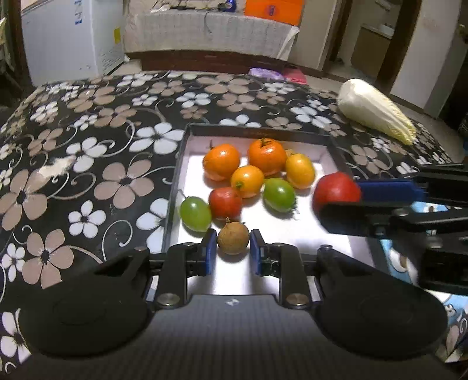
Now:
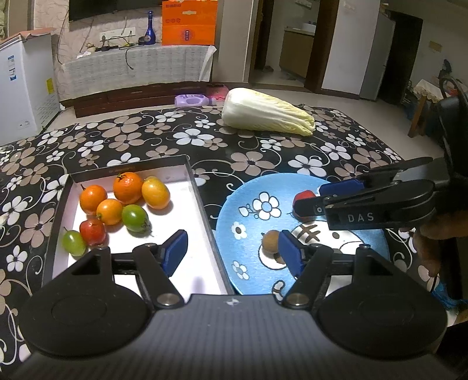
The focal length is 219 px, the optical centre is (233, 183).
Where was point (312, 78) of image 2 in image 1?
[383, 82]
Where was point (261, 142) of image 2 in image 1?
[372, 139]
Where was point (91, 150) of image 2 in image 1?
[195, 102]
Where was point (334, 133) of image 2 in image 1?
[424, 148]
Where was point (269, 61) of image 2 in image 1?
[341, 54]
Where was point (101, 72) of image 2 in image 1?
[176, 30]
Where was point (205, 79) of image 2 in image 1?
[283, 57]
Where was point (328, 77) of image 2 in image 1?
[397, 85]
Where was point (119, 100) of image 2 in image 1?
[190, 61]
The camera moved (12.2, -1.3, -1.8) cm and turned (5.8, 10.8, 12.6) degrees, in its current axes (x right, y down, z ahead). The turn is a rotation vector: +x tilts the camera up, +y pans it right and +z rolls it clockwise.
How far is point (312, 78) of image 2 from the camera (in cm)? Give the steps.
In image 1: (383, 82)
Lens distortion: too large to triangulate
Depth ~ 248.3 cm
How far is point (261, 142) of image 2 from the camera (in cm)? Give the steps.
In image 1: (372, 139)
Lens distortion: too large to triangulate
Depth ~ 42.6 cm
